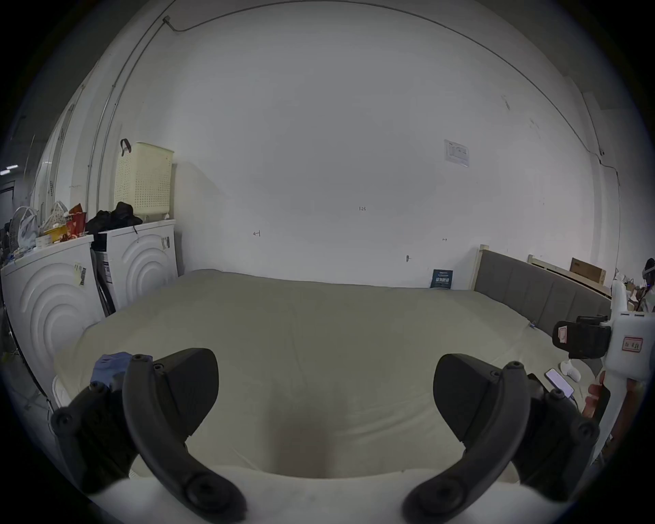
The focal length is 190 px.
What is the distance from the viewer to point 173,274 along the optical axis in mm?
1035

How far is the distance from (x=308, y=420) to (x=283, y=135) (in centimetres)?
133.8

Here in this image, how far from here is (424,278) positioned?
4.061 ft

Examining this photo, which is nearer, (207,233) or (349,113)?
(349,113)

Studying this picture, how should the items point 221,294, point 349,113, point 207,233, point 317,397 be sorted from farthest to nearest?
point 207,233
point 349,113
point 221,294
point 317,397

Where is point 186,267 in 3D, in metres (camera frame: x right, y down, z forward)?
(-1.068, 0.033, 1.210)

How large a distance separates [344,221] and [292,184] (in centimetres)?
38.5

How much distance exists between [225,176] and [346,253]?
93.8cm

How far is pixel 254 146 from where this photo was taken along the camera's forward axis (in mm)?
1026

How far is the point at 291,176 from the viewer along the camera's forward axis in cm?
108.1

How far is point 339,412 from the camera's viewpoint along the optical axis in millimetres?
341

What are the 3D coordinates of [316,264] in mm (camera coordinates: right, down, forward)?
(-74, 13, 1208)

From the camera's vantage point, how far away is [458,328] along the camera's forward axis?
0.672 m

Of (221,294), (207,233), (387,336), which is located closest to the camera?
(387,336)

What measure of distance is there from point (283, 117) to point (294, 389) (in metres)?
1.375

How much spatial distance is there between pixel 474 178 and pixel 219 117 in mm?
1873

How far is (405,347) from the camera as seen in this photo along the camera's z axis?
0.579 m

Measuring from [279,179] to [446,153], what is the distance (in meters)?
1.141

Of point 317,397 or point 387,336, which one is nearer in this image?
point 317,397

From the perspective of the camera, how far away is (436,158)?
104.3 centimetres

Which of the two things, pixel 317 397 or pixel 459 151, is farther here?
pixel 459 151

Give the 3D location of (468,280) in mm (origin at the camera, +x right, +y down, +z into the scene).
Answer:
(1091, 135, 1244)

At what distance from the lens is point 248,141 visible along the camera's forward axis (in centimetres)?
101.5
